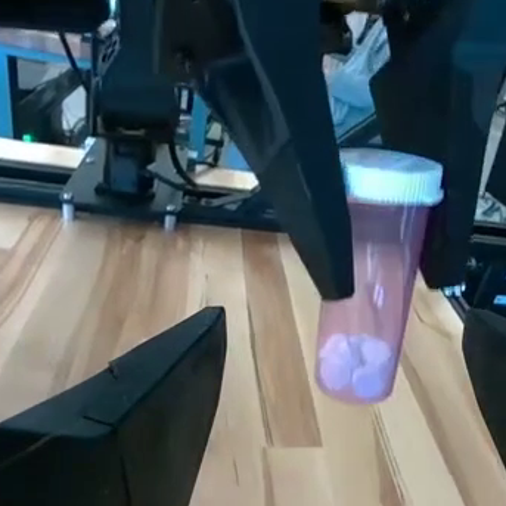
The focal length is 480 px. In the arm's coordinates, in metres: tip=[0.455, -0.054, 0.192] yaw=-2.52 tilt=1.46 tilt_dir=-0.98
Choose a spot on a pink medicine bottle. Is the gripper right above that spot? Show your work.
Pink medicine bottle: at (371, 295)
Where the gripper would land: (355, 332)
Gap right in the image ≈ 0.003 m
Gap up in the image ≈ 0.005 m
Image right, in the arm's axes = (cos(yaw), sin(yaw)) = (cos(-2.52), sin(-2.52)) = (-0.813, -0.582)
Image up, in the arm's axes = (-sin(yaw), cos(yaw)) = (0.582, -0.813)
Move = gap right * image right + gap up * image up = 0.003 * (-0.813, -0.582) + 0.005 * (0.582, -0.813) = (0.000, -0.006) m
Target = tip + move = (0.455, -0.054) + (0.000, -0.006) = (0.455, -0.060) m
Distance to move = sqrt(0.000^2 + (-0.006)^2) = 0.006 m
Lined up (within 0.02 m)? 0.006 < 0.02, so yes
